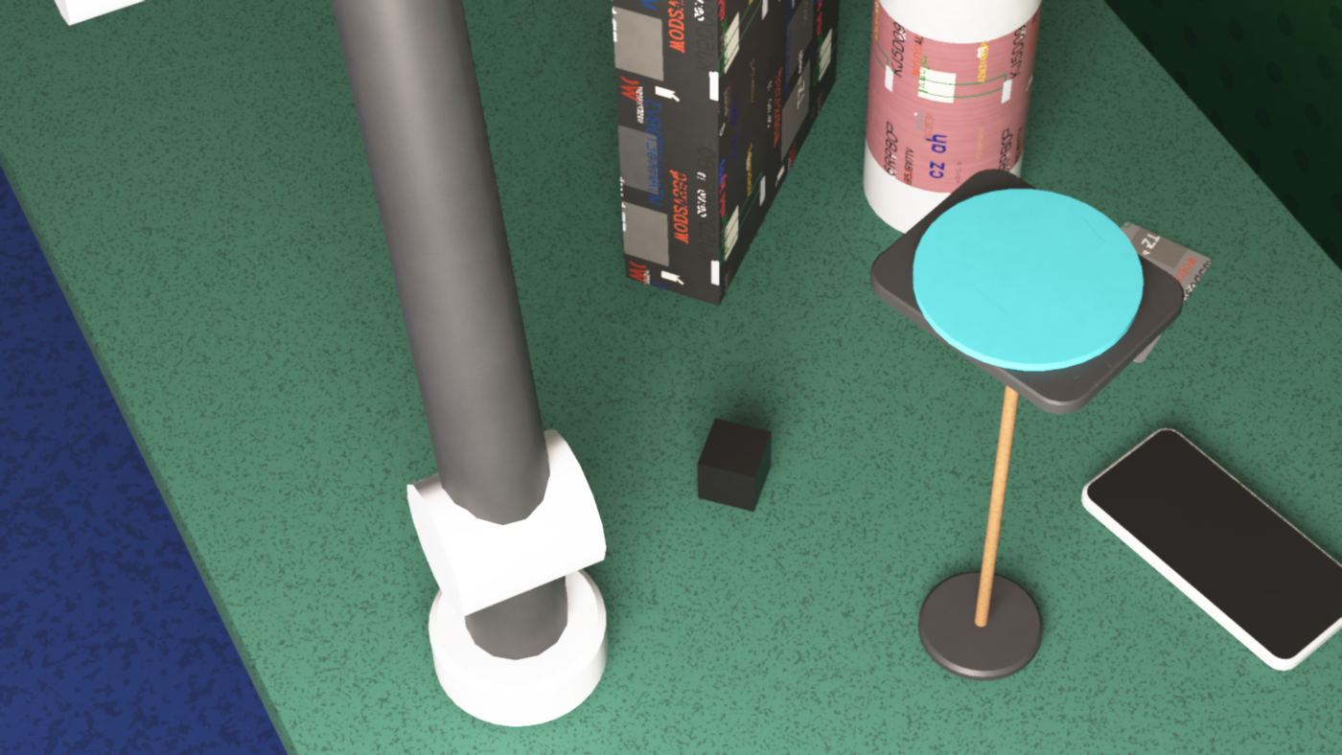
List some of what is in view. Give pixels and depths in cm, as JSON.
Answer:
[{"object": "phone", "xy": [1221, 546], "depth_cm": 135.7}, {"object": "cube", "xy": [734, 465], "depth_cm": 136.6}]

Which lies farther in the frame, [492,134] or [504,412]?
[492,134]

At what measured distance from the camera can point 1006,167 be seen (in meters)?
1.467

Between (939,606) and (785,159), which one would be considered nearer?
(939,606)

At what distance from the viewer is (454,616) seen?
130.8 cm

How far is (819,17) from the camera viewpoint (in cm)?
148.7

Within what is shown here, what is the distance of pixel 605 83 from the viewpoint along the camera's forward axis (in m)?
1.575

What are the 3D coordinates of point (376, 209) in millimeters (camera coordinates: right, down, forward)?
(-166, -95, 1518)

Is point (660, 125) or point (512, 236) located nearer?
point (660, 125)

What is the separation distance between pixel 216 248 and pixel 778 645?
0.406 meters

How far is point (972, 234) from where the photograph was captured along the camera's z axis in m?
1.136

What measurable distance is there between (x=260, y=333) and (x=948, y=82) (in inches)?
15.58

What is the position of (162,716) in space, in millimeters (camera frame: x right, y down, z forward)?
(-444, 296, 2345)

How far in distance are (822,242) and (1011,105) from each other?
0.452 ft

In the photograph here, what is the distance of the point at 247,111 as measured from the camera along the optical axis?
156.6 cm

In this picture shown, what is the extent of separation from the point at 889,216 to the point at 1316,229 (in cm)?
67.6

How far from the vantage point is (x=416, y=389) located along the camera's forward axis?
143.8cm

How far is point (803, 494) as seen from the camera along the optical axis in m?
1.391
